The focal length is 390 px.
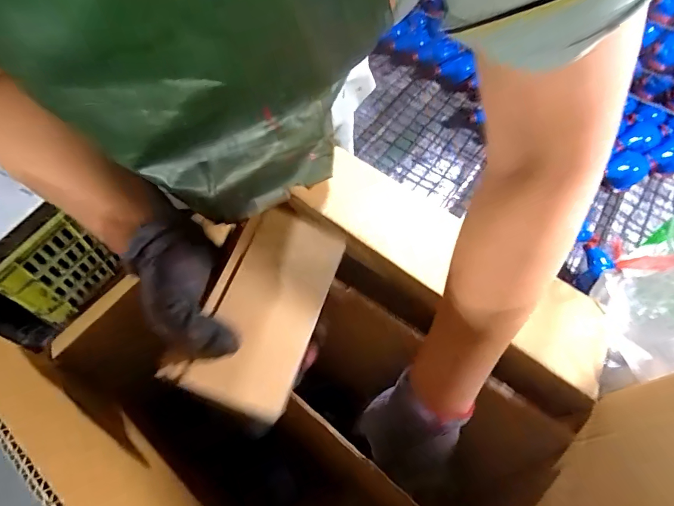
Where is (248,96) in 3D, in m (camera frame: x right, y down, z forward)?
(-0.058, -0.102, 0.254)

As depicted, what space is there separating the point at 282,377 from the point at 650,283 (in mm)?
357

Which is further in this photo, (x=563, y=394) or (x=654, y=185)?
(x=654, y=185)

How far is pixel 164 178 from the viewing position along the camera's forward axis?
28.9cm

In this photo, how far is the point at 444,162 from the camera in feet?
3.522

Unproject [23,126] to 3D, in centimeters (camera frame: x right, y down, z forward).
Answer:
(-23.7, -9.5, 29.4)

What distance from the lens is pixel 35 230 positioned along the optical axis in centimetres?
87.0

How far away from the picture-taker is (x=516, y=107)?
24.5 cm

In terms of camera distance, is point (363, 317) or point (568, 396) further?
point (363, 317)

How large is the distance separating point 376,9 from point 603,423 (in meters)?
0.364

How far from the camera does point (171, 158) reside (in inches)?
10.77

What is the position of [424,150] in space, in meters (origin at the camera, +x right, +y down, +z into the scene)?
(0.246, -0.289, 1.094)

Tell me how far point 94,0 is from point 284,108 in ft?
0.396

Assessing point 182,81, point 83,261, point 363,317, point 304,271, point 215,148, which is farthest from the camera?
point 83,261

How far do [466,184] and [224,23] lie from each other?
0.933m

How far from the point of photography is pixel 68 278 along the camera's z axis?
1024 millimetres

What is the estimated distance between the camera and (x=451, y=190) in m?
1.041

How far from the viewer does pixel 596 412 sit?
0.340 metres

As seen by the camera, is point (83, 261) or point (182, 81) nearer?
point (182, 81)

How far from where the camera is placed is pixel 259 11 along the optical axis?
20.6 cm

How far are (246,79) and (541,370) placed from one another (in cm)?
34.9

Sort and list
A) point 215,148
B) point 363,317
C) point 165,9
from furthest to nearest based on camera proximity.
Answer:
point 363,317 > point 215,148 > point 165,9

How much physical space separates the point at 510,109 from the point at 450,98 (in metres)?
1.054
